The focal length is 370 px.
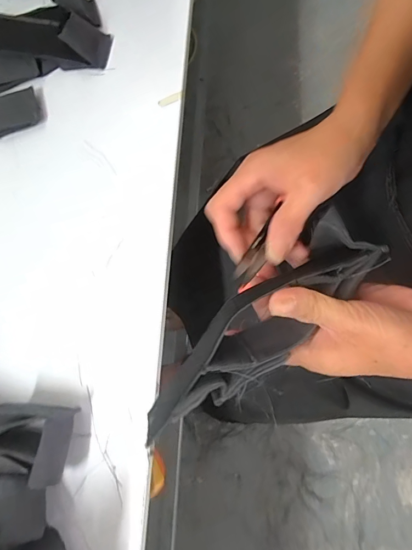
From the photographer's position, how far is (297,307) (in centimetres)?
22.2

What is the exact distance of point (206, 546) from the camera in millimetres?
1053

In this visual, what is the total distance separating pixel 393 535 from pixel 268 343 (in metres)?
1.059

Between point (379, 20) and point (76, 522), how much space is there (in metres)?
0.466

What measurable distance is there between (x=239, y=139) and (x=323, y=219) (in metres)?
0.995

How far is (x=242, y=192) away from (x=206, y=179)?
94.2 centimetres

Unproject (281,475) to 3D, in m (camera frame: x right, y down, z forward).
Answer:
(0.209, 0.507, 1.096)

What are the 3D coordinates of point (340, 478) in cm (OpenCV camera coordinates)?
(36.4, 51.3, 108.2)

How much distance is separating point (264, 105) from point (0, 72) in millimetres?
908

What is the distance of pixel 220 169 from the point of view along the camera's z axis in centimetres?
114.3

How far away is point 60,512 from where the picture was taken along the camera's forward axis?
34.4 cm

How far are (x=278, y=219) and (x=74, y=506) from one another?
289 millimetres

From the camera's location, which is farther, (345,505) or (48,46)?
(345,505)

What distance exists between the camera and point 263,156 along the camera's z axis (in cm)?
23.1

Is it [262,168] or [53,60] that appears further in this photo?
[53,60]

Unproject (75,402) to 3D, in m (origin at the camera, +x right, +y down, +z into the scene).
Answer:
(-0.111, 0.102, 0.349)

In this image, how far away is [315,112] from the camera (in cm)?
112.0

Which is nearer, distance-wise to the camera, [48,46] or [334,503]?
[48,46]

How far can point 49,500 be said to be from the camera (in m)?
0.345

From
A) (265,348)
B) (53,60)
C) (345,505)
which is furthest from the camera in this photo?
(345,505)

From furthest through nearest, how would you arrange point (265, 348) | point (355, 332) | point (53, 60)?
point (53, 60), point (265, 348), point (355, 332)

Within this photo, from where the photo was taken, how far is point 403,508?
1042mm

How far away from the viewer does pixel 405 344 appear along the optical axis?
213mm
